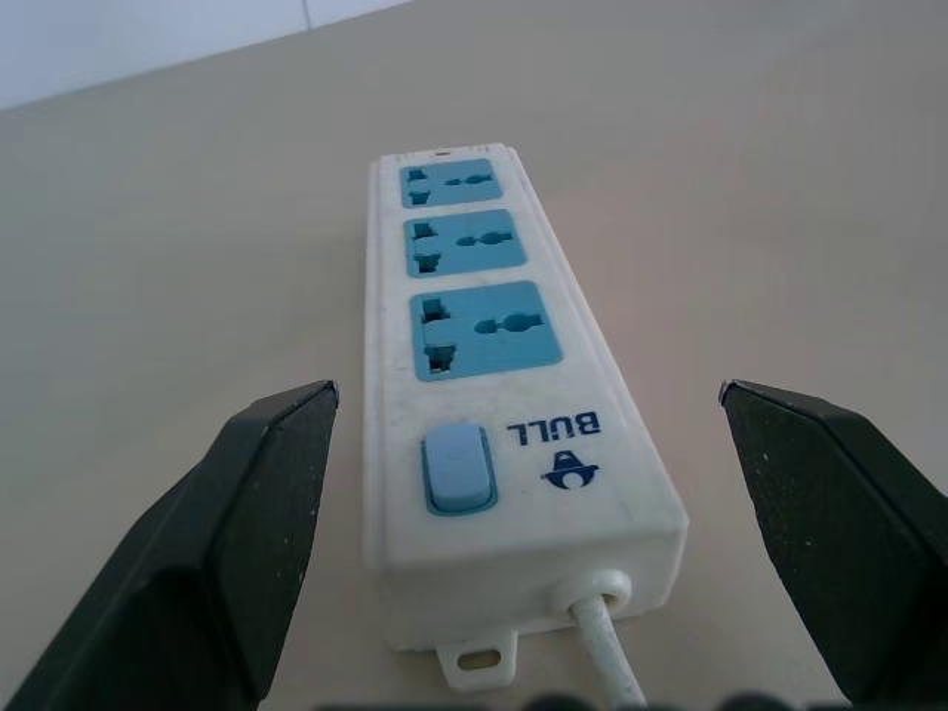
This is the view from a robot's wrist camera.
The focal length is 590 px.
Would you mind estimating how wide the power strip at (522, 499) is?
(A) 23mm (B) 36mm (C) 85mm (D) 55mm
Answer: (D)
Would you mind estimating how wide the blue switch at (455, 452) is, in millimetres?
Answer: 11mm
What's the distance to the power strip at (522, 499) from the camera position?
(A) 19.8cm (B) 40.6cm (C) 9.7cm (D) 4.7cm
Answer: (C)
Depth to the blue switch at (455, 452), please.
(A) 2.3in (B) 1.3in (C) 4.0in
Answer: (C)
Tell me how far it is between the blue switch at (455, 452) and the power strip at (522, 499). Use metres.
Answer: 0.014m
